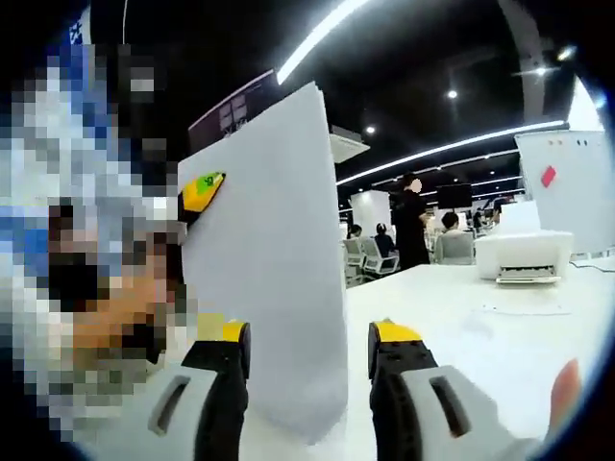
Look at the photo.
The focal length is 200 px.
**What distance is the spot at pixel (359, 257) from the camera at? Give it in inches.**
134.7 in

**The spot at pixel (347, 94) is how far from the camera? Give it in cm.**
229.3 cm

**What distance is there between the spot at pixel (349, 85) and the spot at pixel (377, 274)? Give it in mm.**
2839 mm

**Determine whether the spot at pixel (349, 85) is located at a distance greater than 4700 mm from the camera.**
no

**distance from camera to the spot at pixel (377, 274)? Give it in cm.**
308.0 cm

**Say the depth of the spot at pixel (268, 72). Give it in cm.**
59.0 cm

